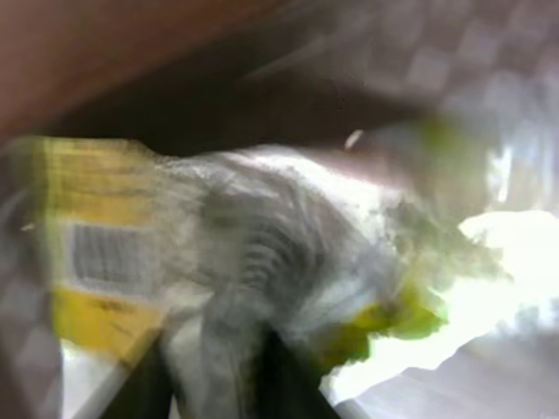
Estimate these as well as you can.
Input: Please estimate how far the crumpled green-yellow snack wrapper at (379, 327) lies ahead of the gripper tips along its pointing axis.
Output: around 21 millimeters
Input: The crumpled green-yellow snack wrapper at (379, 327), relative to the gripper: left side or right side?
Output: right
